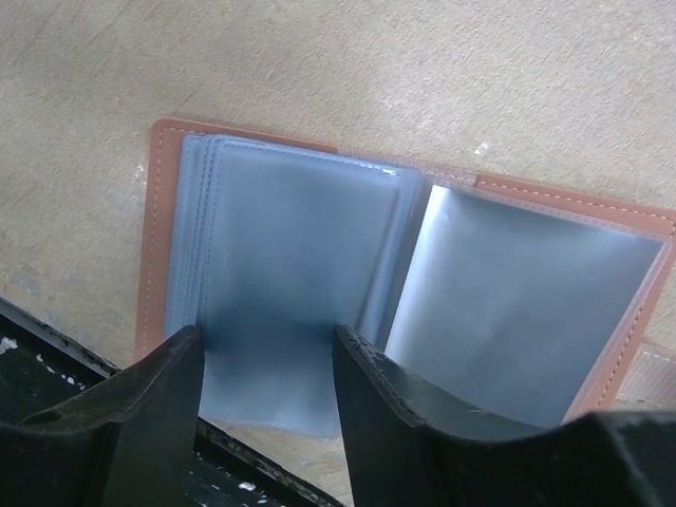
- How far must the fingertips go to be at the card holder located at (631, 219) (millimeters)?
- Something like 120 millimeters.
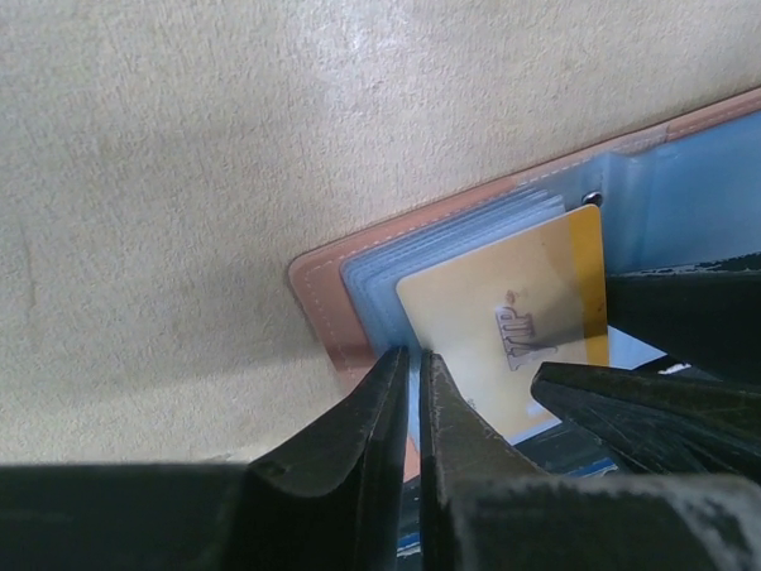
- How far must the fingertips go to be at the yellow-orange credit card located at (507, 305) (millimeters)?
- Something like 30 millimeters.
